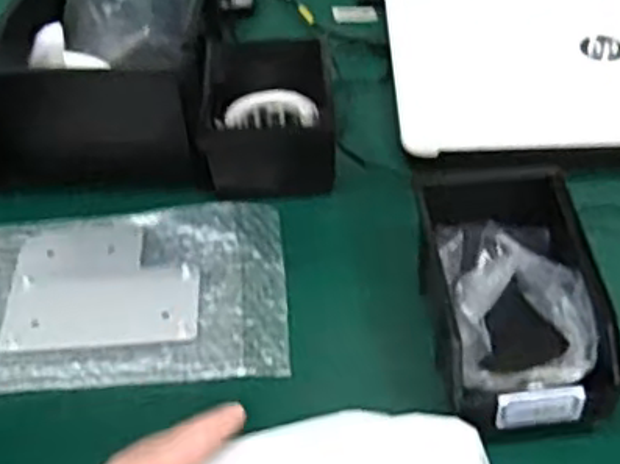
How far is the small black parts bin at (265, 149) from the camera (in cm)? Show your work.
Edges: (266, 41), (266, 197)
Real size ≈ 12.5 cm
Apparent size = 197 - 41 = 156 px
Focal length ≈ 900 px
Distance = focal length * real size / apparent size = 900 * 12.5 / 156 = 72.1 cm
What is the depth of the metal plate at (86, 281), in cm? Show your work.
Edges: (8, 293), (199, 284)
Real size ≈ 13.8 cm
Apparent size = sqrt((199 - 8)^2 + (293 - 284)^2) = 191 px
Distance = focal length * real size / apparent size = 900 * 13.8 / 191 = 65.0 cm
